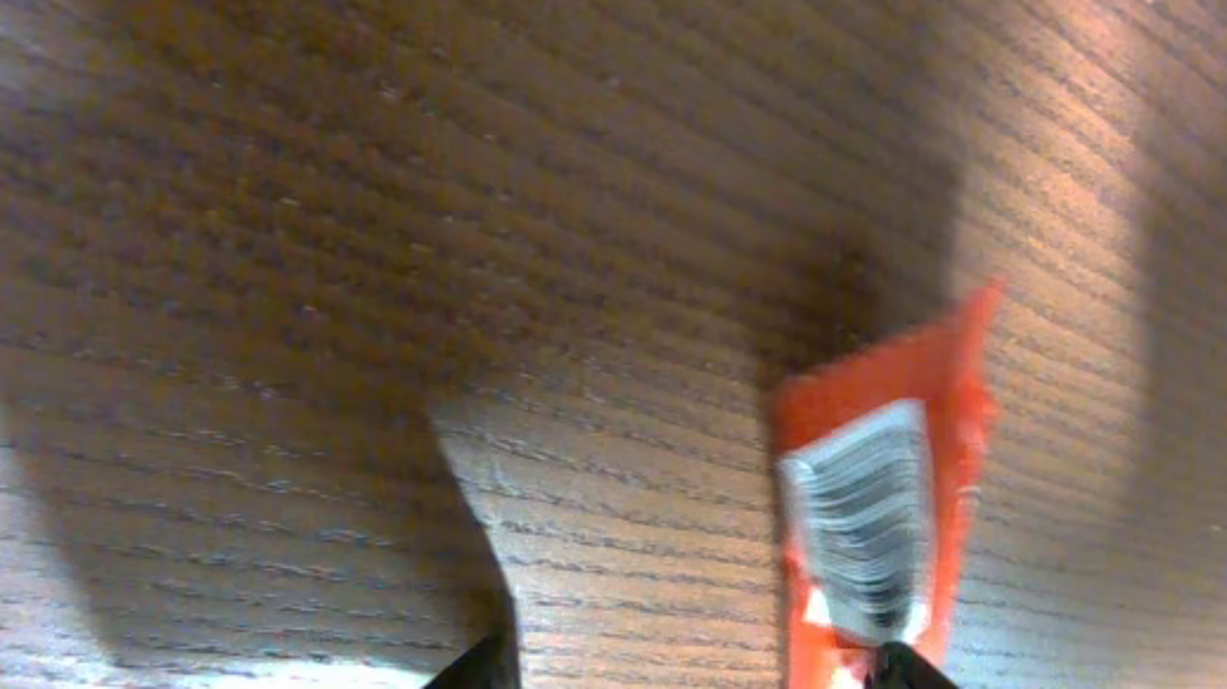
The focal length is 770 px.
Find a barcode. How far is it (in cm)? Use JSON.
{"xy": [856, 477], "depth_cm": 10.2}
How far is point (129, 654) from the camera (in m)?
0.078
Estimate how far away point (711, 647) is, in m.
0.112
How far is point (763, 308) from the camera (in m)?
0.091
